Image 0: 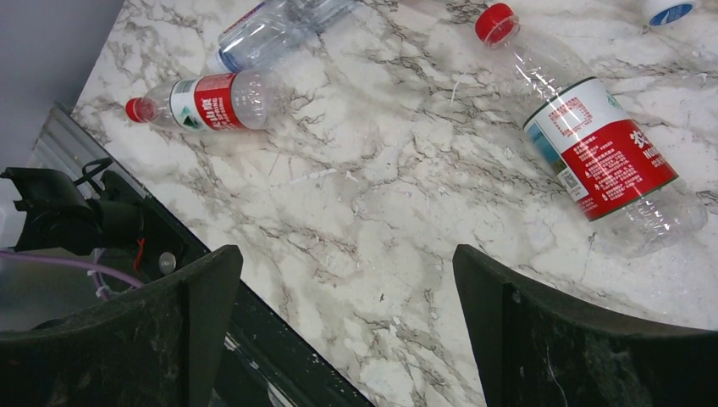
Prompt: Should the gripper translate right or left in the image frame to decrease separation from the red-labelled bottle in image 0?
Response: right

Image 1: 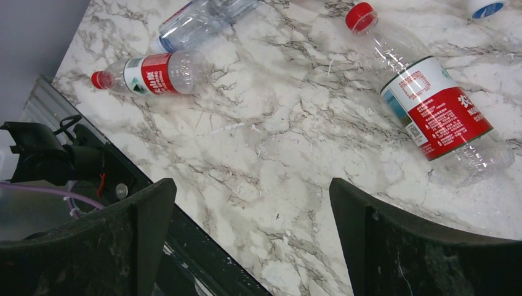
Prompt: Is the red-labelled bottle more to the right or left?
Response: right

